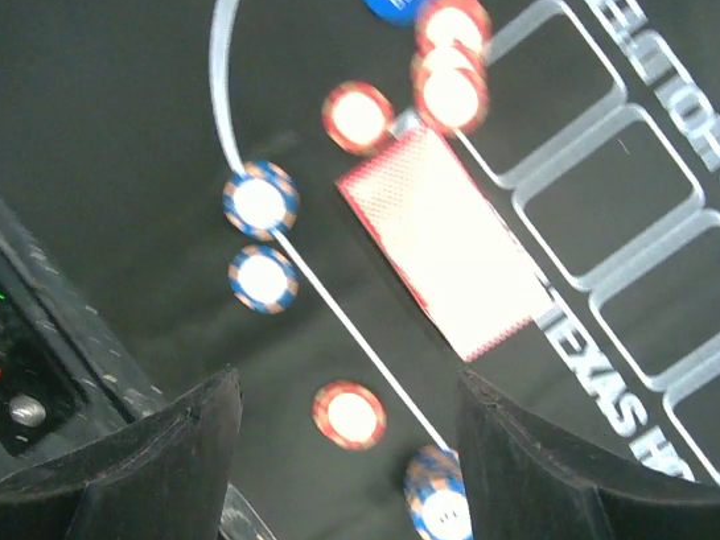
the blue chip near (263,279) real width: 1.8 inches.
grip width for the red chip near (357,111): 1.7 inches.
